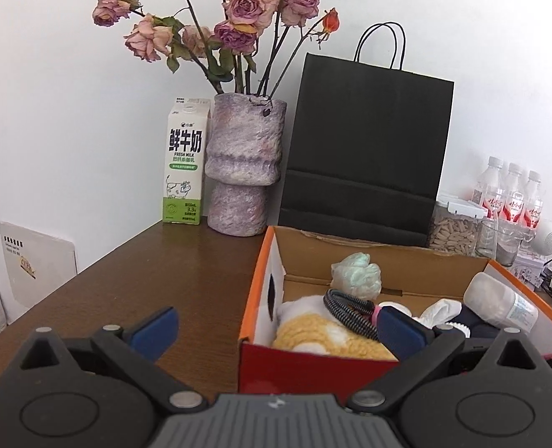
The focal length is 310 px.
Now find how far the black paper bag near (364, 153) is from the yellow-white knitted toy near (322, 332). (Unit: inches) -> 13.6 in
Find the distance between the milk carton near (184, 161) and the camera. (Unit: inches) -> 21.2 in
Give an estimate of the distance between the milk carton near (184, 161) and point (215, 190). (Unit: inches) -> 3.1 in
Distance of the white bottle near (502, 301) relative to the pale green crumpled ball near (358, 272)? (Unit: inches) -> 6.6 in
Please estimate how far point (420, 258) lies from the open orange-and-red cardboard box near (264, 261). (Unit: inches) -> 8.9 in
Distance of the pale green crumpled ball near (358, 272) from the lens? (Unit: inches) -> 13.6 in
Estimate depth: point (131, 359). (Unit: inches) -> 2.9 in
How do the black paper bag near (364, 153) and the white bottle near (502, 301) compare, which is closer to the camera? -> the white bottle
